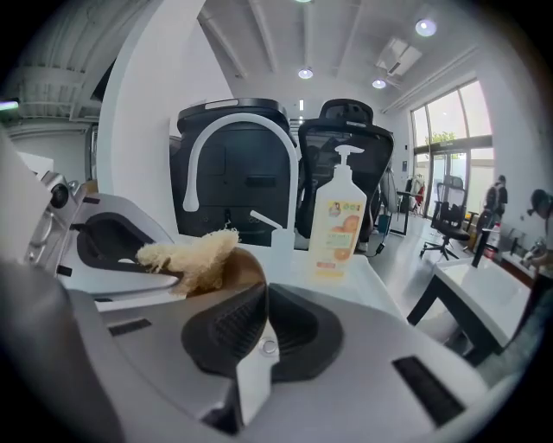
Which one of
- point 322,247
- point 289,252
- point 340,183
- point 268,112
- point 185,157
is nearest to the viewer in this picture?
point 340,183

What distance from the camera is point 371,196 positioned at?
0.604 m

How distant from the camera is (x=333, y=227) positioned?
9.66 inches

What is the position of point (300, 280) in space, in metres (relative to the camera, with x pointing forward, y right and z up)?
(0.300, 0.073, -0.149)

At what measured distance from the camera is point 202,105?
35.9 cm

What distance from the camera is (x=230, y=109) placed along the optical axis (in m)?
0.379

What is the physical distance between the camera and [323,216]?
24.9cm

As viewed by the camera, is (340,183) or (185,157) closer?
(340,183)

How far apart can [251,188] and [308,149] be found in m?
0.352

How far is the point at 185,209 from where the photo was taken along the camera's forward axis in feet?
0.701

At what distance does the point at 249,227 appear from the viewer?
21.97 inches

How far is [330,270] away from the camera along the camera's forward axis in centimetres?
27.2

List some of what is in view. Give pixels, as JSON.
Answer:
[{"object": "scrubber", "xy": [196, 255]}]

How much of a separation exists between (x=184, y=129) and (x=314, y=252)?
700 millimetres

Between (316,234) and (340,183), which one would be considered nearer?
(340,183)

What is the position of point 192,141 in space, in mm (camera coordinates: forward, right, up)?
(458, -335, 338)

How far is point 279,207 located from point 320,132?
41.3cm

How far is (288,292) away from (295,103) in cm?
587.3
